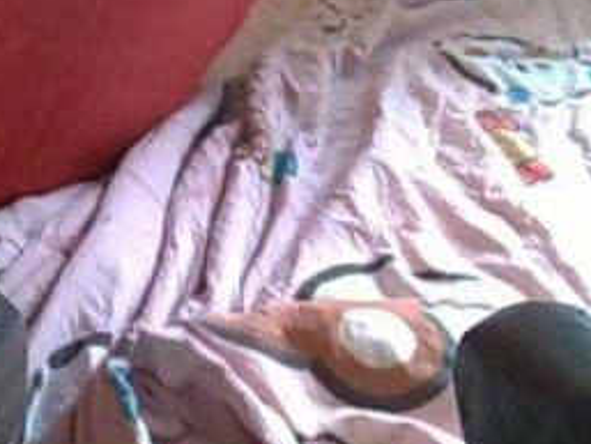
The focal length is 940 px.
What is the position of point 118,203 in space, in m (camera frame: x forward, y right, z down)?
(0.611, -0.121, -0.012)

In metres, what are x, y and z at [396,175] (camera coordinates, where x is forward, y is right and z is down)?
(0.805, 0.082, -0.038)

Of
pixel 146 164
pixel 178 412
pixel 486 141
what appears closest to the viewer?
pixel 178 412

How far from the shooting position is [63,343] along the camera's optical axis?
19.21 inches

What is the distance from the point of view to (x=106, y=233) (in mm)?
572

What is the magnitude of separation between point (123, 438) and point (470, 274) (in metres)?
0.392

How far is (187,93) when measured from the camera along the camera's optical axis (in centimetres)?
78.5

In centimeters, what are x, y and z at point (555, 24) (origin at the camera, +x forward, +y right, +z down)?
(117.1, 30.5, -23.5)

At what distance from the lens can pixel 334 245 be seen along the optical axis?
2.293 feet

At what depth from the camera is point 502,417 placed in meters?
0.096

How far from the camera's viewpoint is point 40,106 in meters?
0.523

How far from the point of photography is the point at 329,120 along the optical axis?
0.869 metres

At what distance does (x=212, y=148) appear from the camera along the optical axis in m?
0.752

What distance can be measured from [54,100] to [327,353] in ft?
0.712

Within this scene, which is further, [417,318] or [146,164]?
[146,164]

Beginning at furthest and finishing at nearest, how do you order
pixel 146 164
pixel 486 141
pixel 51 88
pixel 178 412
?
1. pixel 486 141
2. pixel 146 164
3. pixel 51 88
4. pixel 178 412

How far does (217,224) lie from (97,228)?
0.109m

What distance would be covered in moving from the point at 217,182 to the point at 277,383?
0.823 feet

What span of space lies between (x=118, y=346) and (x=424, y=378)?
181mm

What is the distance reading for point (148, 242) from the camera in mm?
595

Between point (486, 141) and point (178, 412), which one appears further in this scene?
point (486, 141)

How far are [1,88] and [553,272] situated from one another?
0.454 metres
